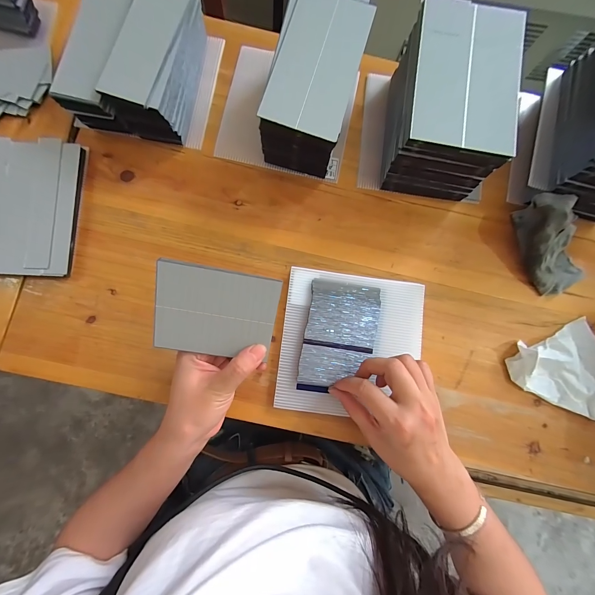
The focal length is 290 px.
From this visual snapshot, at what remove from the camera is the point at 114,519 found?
10.83 inches

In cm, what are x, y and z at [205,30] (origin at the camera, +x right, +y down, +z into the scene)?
(-11.9, -34.2, 38.1)

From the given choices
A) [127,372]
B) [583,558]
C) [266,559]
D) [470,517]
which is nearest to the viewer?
[266,559]

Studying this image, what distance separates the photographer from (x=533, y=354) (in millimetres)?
331

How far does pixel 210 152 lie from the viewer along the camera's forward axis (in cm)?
36.6

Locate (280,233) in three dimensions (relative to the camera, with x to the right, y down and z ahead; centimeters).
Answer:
(-2.2, -7.9, 35.8)

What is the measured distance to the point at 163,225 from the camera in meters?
0.346

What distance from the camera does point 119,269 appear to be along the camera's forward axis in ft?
1.097

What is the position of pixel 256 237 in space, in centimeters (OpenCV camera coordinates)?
(-5.0, -7.3, 35.5)

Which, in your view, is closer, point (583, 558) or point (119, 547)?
point (119, 547)

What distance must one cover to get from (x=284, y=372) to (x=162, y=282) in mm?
160

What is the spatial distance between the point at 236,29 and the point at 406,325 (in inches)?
17.62

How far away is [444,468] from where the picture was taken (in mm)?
264

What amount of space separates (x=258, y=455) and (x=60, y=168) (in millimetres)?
441

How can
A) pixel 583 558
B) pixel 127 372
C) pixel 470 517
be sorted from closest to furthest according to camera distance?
pixel 470 517, pixel 127 372, pixel 583 558

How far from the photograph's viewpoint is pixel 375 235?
14.21 inches

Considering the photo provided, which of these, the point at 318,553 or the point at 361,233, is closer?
the point at 318,553

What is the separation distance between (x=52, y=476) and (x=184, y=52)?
1.339 metres

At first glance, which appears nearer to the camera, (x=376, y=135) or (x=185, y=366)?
(x=185, y=366)

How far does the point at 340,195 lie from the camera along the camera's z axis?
37.1 centimetres

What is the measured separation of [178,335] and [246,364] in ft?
0.218

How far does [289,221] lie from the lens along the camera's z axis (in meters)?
0.361

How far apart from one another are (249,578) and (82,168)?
0.440 meters
